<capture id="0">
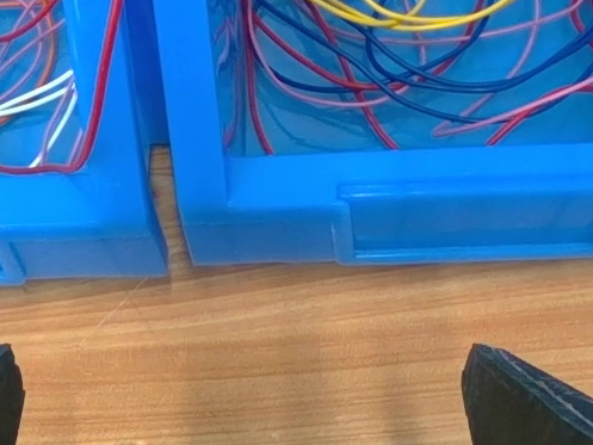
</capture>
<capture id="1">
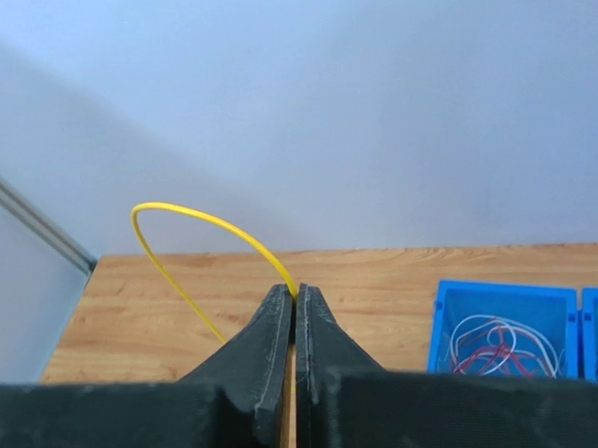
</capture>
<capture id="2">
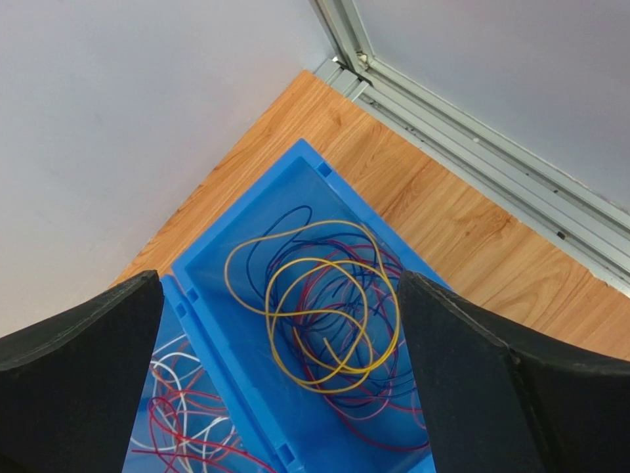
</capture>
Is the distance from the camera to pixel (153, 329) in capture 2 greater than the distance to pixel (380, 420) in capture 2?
no

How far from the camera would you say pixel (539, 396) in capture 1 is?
3.3cm

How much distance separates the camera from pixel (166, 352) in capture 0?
22.5cm

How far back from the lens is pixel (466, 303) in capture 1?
60.5cm

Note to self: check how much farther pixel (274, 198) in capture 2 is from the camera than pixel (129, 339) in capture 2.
23.2cm

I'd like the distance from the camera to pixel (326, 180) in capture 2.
31.4cm

